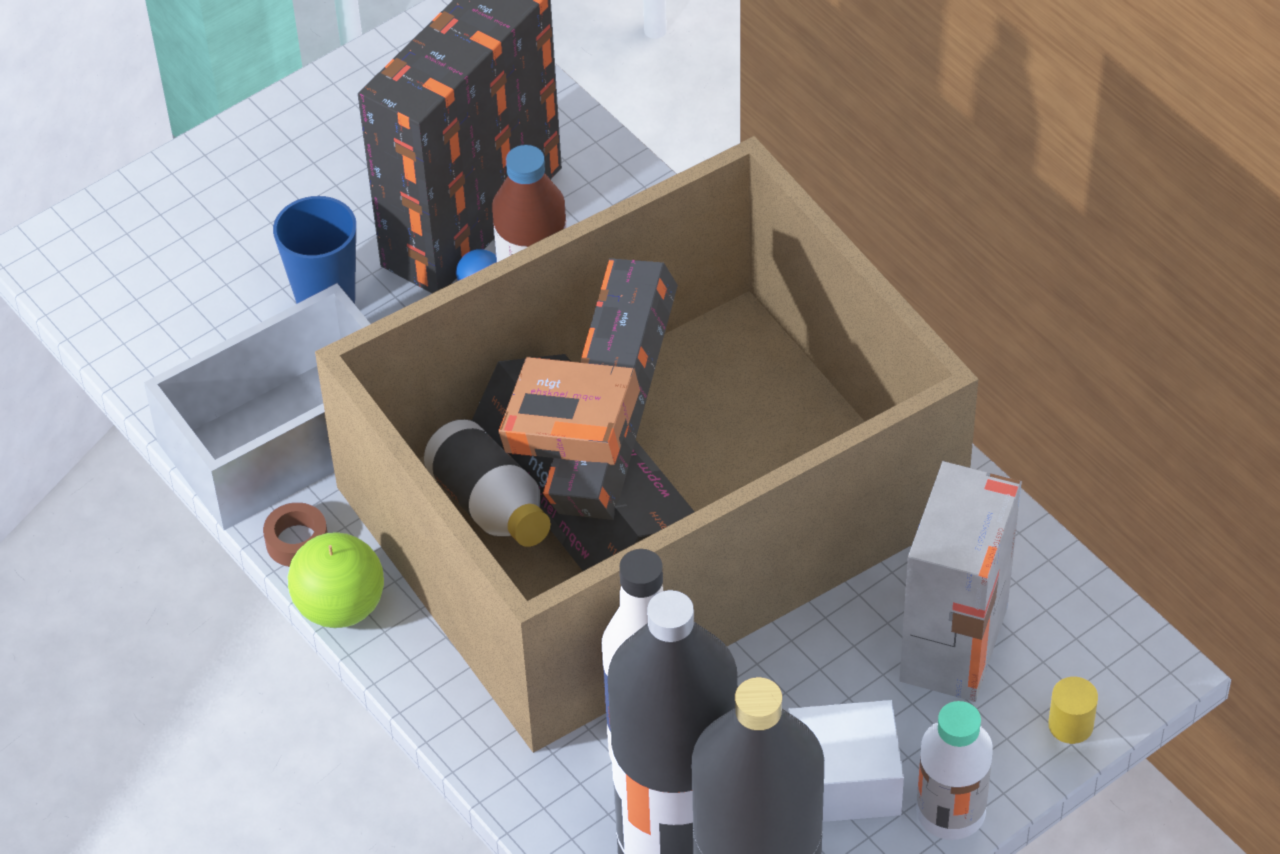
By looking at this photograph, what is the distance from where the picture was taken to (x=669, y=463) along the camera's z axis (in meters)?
2.589

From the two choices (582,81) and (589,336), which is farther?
(582,81)

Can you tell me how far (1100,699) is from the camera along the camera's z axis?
244.3 cm

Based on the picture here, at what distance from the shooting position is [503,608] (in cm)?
231.5

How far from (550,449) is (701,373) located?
246 mm

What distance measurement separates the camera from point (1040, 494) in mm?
3282

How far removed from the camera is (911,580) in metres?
2.352

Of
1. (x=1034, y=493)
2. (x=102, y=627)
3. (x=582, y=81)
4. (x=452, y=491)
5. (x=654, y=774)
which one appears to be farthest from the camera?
(x=582, y=81)

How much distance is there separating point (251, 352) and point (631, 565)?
492mm

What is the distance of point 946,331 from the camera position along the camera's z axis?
3.267 m

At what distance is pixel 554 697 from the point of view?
2389 mm

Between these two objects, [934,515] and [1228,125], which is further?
[1228,125]

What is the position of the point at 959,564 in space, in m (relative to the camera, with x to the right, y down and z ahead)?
(0.229, 0.099, 2.325)

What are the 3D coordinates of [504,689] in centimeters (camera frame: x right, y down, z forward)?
(-10.1, 19.5, 241.5)

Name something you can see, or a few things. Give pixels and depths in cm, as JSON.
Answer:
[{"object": "cylinder", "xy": [1073, 710], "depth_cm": 239.1}]

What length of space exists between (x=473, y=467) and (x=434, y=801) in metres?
0.971

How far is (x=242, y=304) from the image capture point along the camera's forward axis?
2.708 meters

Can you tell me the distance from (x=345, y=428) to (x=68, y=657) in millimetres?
1131
